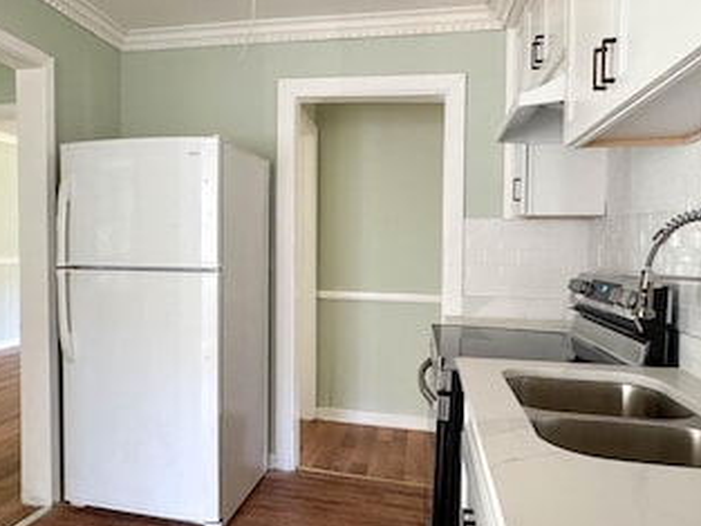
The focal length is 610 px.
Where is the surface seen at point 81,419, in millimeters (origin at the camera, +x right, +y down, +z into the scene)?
(-1193, 693, 2554)

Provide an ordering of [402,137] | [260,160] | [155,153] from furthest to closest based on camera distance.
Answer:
1. [402,137]
2. [260,160]
3. [155,153]

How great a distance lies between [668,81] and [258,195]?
2.03 meters

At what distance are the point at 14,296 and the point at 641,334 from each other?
6.59 meters

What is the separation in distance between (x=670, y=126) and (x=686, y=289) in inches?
20.2

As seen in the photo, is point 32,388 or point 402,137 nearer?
point 32,388

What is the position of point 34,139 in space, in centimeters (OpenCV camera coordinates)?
(-138, -53, 250)

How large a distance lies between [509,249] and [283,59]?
1.48m

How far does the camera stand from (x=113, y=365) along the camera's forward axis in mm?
2503

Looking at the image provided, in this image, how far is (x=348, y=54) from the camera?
122 inches

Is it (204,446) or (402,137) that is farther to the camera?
(402,137)

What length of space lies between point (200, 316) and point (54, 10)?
1.54 metres

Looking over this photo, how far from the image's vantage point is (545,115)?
2.16 meters

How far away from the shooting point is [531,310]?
307 cm

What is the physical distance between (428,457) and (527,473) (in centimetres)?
269

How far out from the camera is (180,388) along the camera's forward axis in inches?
96.7

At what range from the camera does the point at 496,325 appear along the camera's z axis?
2.79m

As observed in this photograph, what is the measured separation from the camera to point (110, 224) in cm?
245

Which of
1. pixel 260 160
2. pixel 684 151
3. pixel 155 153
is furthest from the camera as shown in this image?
pixel 260 160

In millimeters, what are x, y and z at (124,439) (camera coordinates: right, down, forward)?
(-986, 766, 2526)

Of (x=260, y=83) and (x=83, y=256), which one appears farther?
(x=260, y=83)

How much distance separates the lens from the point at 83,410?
2.55 m

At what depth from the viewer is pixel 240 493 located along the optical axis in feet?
8.95
